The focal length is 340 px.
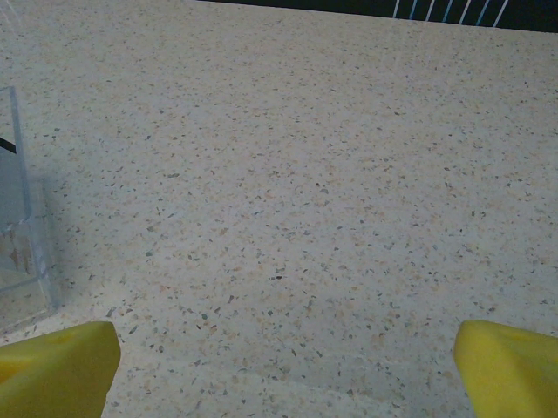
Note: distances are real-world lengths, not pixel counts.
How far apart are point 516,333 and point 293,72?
281mm

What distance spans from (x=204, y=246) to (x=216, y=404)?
0.266 feet

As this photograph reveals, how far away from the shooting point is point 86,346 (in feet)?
0.27

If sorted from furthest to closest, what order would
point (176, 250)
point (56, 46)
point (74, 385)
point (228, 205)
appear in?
point (56, 46) > point (228, 205) > point (176, 250) > point (74, 385)

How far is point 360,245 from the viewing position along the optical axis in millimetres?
196

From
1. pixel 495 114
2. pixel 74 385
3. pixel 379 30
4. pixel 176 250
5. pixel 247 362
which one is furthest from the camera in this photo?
pixel 379 30

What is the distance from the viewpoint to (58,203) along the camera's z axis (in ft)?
0.69

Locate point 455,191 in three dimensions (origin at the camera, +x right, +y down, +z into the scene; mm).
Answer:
(116, -14, 224)

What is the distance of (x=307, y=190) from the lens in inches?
8.72

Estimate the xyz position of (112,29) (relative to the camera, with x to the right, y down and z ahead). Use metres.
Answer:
(-0.176, -0.193, 0.356)

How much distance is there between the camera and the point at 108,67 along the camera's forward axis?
31.0cm

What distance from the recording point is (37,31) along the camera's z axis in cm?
34.8

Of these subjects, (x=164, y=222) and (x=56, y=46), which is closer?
(x=164, y=222)

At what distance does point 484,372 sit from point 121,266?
0.17 m

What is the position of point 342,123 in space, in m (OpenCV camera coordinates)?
(0.048, -0.070, 0.265)

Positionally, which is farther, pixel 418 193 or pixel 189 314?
pixel 418 193

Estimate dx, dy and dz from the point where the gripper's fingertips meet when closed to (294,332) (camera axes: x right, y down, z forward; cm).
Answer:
(0.5, 2.3, 7.2)

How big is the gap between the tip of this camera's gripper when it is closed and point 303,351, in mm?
74

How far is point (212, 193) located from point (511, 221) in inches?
7.38

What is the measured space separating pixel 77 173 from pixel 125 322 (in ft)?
0.38

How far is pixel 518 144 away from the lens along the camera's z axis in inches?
10.05

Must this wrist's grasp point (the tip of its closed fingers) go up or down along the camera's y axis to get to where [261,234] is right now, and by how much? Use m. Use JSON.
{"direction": "up", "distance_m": 0.022}

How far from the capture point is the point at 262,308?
0.563 ft

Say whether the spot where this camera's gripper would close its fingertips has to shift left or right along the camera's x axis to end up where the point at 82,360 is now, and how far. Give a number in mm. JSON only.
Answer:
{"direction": "left", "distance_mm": 48}

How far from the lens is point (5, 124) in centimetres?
25.7

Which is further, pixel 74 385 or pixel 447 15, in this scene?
pixel 447 15

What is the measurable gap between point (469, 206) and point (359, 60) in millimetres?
185
